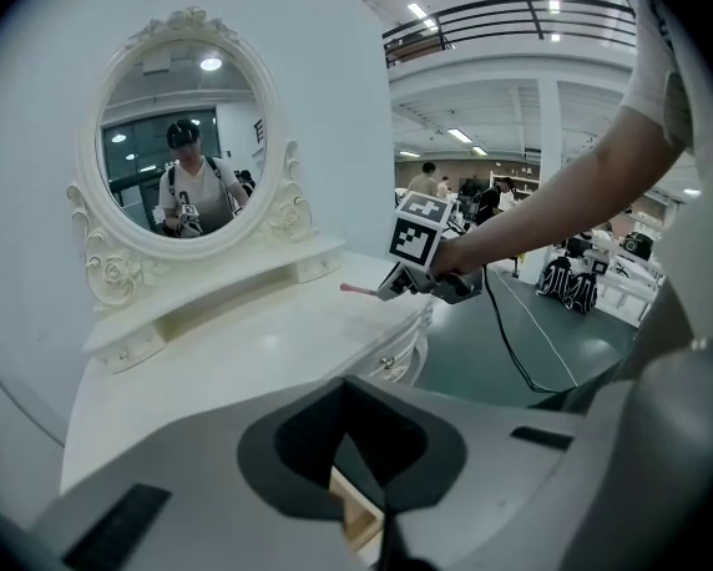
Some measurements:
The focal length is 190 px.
What depth would a depth sensor at the camera report for the point at (x=393, y=254)? Tell me briefly. -> I'd say 255 mm.
How far does the camera sit from the point at (x=484, y=157)? Tell me briefly. -> About 4354 mm from the camera.
Which is farther away in this picture, the point at (x=443, y=244) or the point at (x=319, y=294)? Tell me briefly. -> I'd go with the point at (x=319, y=294).
